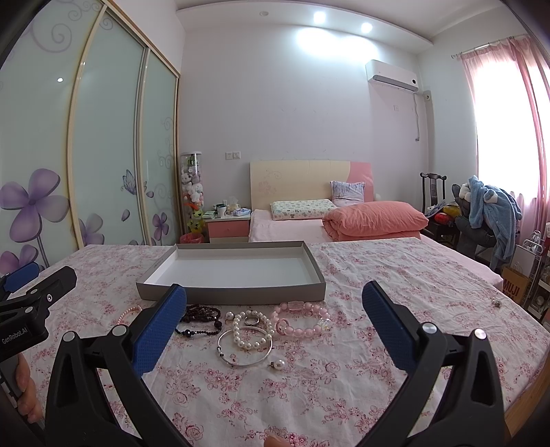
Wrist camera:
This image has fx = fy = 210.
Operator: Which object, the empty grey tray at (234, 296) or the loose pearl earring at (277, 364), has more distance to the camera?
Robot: In terms of distance to the camera, between the empty grey tray at (234, 296) and the loose pearl earring at (277, 364) the larger belongs to the empty grey tray.
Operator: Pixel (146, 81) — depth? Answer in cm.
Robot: The depth of pixel (146, 81) is 131 centimeters.
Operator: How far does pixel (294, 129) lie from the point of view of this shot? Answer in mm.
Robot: The camera sees pixel (294, 129) at a depth of 2283 millimeters.
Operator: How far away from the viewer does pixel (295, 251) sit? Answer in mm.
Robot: The z-distance from the camera to pixel (295, 251) is 504 millimeters.
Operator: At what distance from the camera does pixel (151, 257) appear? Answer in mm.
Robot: The camera is separated from pixel (151, 257) by 499 millimeters.
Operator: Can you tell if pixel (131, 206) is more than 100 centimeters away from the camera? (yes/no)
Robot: yes
